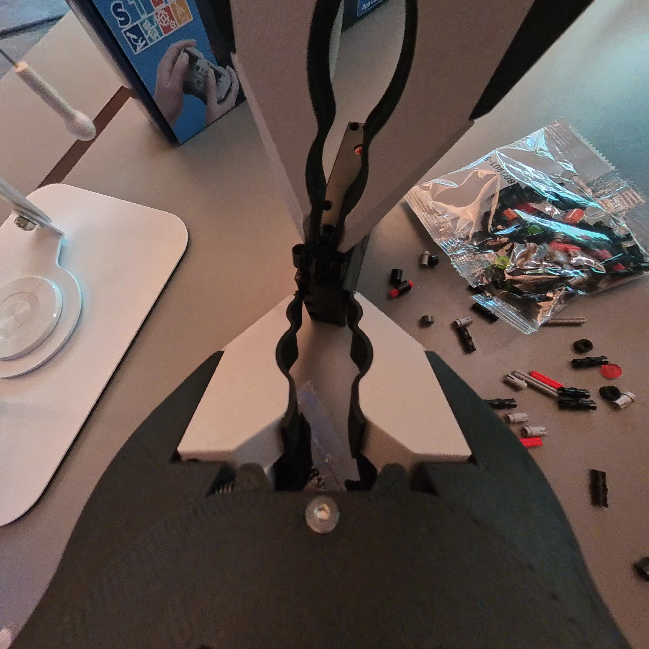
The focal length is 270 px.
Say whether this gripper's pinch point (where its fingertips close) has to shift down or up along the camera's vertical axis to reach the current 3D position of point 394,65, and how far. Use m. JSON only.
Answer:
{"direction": "up", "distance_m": 0.224}

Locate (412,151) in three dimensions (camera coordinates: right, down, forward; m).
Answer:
(0.024, -0.047, 0.075)

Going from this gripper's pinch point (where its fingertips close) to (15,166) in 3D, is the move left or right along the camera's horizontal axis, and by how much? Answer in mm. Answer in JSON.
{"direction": "left", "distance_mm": 294}

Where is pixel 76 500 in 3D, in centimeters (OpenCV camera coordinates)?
(-14.5, 10.3, 16.0)

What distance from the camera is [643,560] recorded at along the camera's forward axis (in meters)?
0.126

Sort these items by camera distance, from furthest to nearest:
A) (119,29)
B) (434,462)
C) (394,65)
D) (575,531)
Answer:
(394,65), (119,29), (575,531), (434,462)

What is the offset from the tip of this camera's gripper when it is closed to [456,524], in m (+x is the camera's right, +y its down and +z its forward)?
(0.023, 0.050, -0.104)

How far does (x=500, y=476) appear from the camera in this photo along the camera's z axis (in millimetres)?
59

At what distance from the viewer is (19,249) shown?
21.6 centimetres

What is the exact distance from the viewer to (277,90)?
0.070 metres

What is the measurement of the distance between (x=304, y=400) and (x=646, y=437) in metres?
0.182

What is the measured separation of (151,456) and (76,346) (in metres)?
0.183

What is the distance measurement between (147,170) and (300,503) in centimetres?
29.5

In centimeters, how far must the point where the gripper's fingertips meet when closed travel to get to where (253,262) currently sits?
7.8

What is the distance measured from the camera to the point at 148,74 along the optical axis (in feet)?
0.639

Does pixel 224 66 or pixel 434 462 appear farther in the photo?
pixel 224 66

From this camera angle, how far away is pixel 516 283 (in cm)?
16.2

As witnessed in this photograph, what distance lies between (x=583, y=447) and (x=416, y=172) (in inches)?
6.60

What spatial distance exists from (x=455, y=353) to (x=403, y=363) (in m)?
0.095

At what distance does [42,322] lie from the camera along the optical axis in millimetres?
186

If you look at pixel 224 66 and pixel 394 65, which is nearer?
pixel 224 66

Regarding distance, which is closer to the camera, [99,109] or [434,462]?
[434,462]

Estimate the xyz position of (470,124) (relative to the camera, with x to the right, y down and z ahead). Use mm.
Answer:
(37, -51, 69)

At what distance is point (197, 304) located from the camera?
193 mm

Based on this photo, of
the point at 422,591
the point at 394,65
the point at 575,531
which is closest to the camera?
the point at 422,591

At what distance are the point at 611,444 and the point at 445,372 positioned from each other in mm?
135

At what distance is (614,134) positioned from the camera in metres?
0.204
